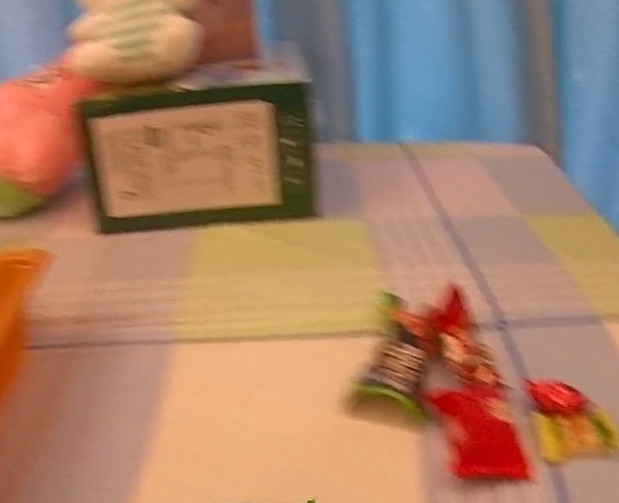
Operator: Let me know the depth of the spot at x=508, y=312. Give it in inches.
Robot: 17.5 inches
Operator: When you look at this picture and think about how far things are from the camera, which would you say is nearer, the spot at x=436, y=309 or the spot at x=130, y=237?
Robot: The spot at x=436, y=309
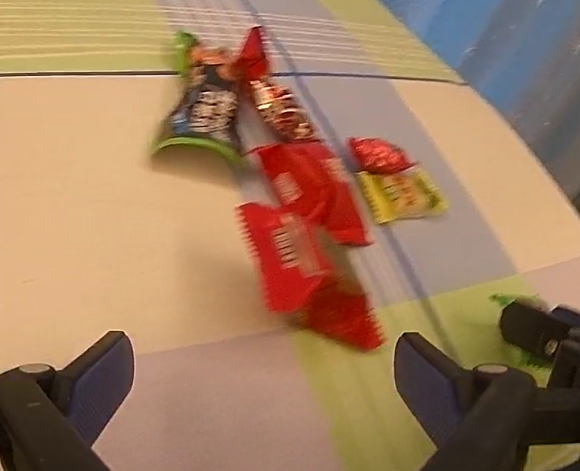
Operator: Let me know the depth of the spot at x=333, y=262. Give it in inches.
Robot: 8.2 inches
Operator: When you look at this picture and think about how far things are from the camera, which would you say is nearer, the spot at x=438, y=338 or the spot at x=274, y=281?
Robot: The spot at x=274, y=281
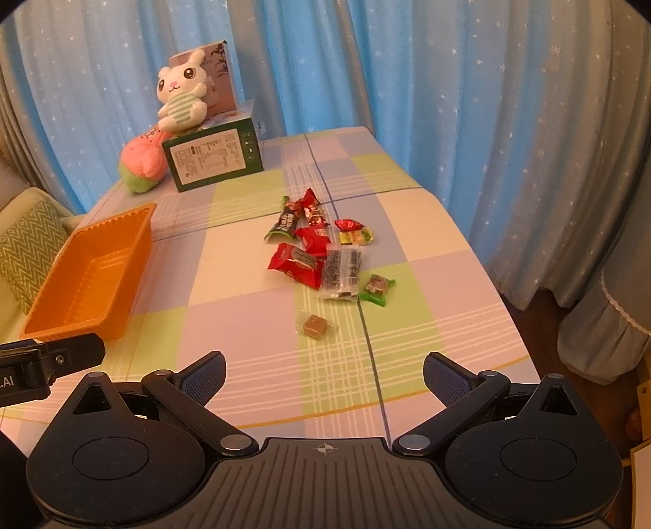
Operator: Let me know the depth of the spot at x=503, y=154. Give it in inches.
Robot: 32.1 inches
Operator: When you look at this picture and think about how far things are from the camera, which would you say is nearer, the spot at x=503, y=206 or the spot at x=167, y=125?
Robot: The spot at x=167, y=125
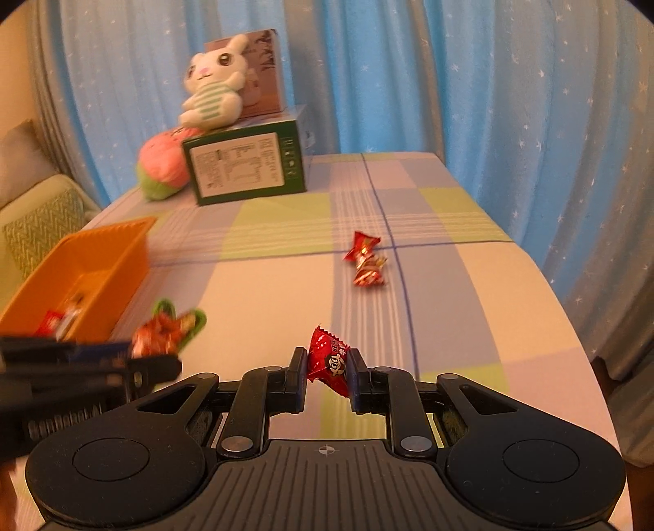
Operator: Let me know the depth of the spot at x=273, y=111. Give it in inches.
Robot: 21.1 inches
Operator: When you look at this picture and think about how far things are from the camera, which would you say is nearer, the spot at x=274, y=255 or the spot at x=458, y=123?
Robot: The spot at x=274, y=255
